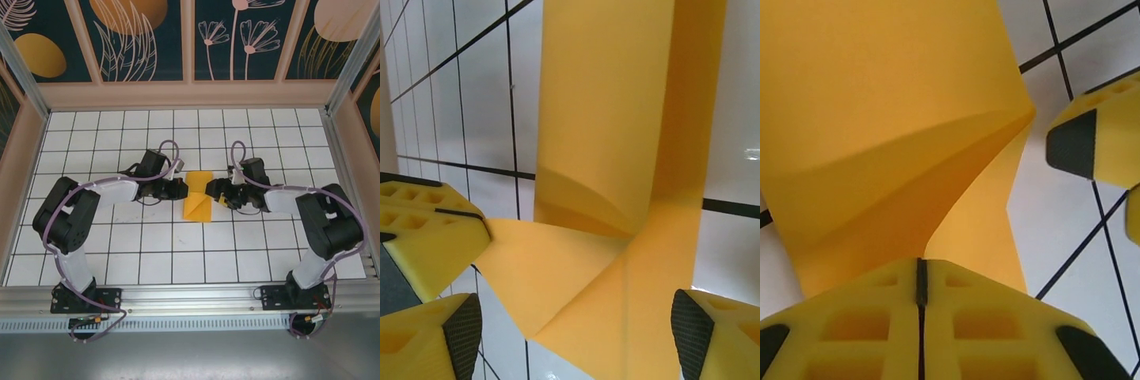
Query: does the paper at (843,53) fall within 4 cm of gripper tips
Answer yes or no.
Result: no
